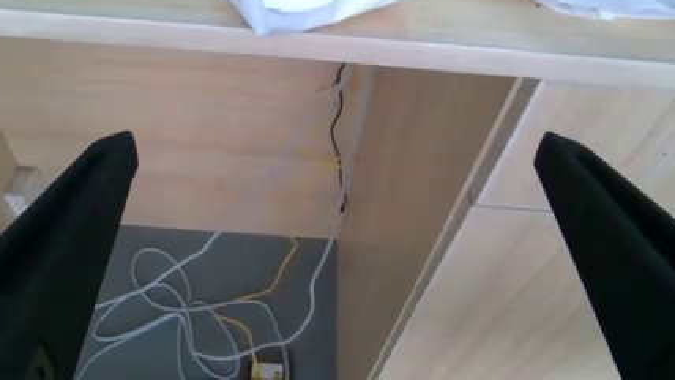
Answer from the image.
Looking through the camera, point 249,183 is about 42 inches away.
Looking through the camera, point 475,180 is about 16 inches away.
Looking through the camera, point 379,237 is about 29 inches away.
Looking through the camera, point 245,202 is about 44 inches away.
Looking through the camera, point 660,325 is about 4 inches away.
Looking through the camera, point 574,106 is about 13 inches away.
